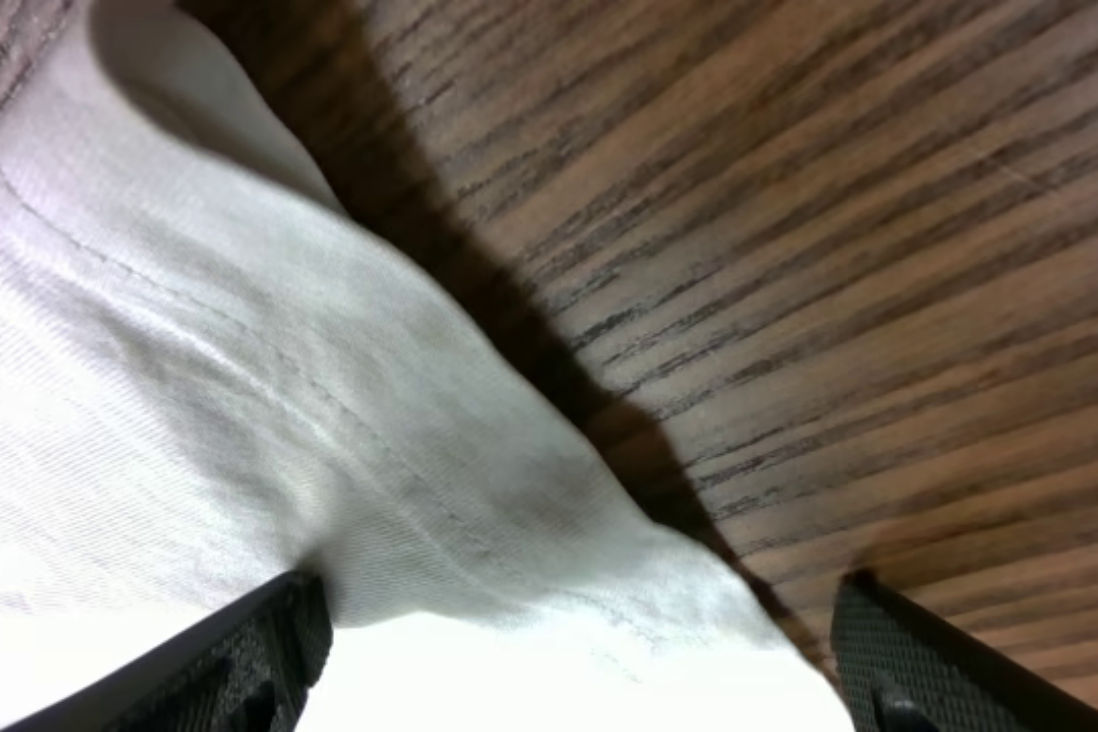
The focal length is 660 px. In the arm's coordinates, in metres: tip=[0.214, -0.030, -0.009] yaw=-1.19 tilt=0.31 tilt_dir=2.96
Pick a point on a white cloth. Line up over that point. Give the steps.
White cloth: at (236, 413)
Where the gripper would land: (580, 606)
Gap right in the picture: about -0.040 m
Gap up in the picture: about 0.034 m
Picture right, in the arm's axes = (cos(yaw), sin(yaw)) = (cos(-1.19), sin(-1.19)) = (0.372, -0.928)
Picture up, in the arm's axes = (-sin(yaw), cos(yaw)) = (0.928, 0.372)
Move = gap right * picture right + gap up * picture up = -0.040 * (0.372, -0.928) + 0.034 * (0.928, 0.372) = (0.017, 0.050) m
Goal = tip + move = (0.214, -0.030) + (0.017, 0.050) = (0.231, 0.020) m
Length of the move = sqrt(0.017^2 + 0.050^2) = 0.053 m
Lined up already (within 0.02 m)? 0.053 >= 0.02, so no
